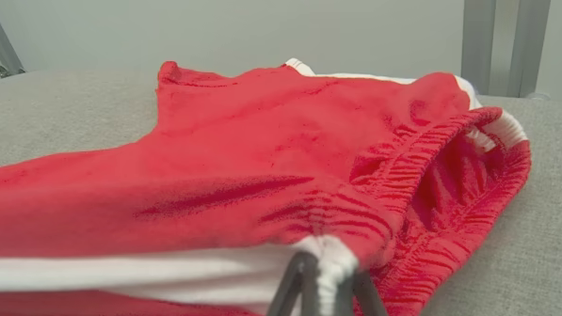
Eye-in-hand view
**Question:** Check: the point at <545, 71> nearer than 80 cm to camera? Return a boolean.
**Answer:** true

**Question:** Please compute the straight-line distance between the point at <545, 71> and the point at <60, 58>. No need to be exact.
**Answer:** 91 cm

**Question:** Out of the point at <100, 57> and the point at <560, 144>, which is closer in?
**Answer:** the point at <560, 144>

**Question:** Which is nearer in depth, the point at <60, 58> or the point at <470, 239>?
**Answer:** the point at <470, 239>

